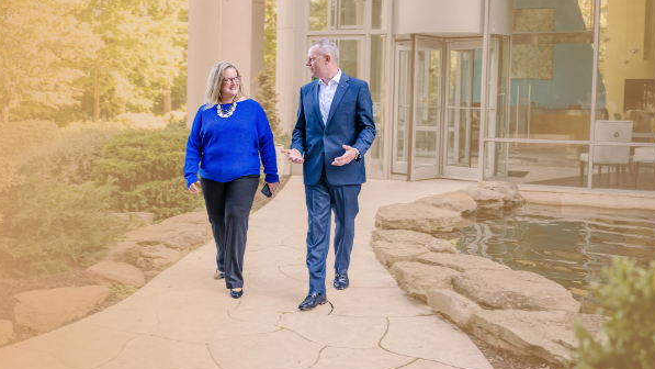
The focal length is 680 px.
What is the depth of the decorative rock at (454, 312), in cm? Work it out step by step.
Edge pixels: (429, 290), (471, 318)
Physical size ≈ 34.5 cm
Size in the image = √((471 − 429)² + (318 − 290)²) = 50 px
Distance = focal length × physical size ÷ size in the image = 680 × 34.5 ÷ 50 = 469.2 cm
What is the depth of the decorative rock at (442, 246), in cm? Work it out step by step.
Edge pixels: (426, 246), (456, 249)
Physical size ≈ 29.7 cm
Size in the image = √((456 − 426)² + (249 − 246)²) = 30 px
Distance = focal length × physical size ÷ size in the image = 680 × 29.7 ÷ 30 = 673.2 cm
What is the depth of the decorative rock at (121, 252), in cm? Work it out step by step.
Edge pixels: (107, 250), (139, 256)
Physical size ≈ 32.0 cm
Size in the image = √((139 − 107)² + (256 − 250)²) = 33 px
Distance = focal length × physical size ÷ size in the image = 680 × 32.0 ÷ 33 = 659.4 cm
